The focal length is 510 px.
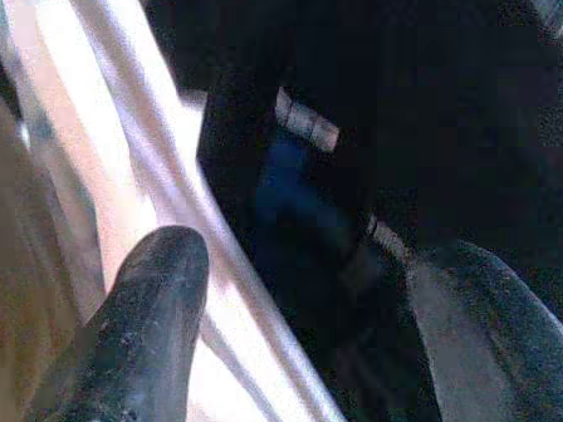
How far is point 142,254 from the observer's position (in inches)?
3.42

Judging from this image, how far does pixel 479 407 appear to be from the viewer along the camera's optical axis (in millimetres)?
75

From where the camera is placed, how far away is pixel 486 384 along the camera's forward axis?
0.072 meters

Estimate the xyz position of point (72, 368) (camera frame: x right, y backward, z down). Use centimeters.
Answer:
(-2.5, -6.1, 1.9)

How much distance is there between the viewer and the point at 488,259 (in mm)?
91

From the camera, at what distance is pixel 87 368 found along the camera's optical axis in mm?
60

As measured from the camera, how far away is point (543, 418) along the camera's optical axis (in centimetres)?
6.2

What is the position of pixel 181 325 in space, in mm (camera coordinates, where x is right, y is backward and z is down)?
(-15, -76, 17)

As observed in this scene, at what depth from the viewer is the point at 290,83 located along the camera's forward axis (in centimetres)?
26.5

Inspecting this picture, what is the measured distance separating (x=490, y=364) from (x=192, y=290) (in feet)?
0.153

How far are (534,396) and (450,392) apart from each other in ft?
0.073

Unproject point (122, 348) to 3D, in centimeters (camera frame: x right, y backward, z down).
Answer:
(-2.0, -6.3, 1.7)

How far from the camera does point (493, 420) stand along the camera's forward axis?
71mm

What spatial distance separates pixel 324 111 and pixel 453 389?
0.183 metres

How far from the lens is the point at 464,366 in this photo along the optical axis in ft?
0.258
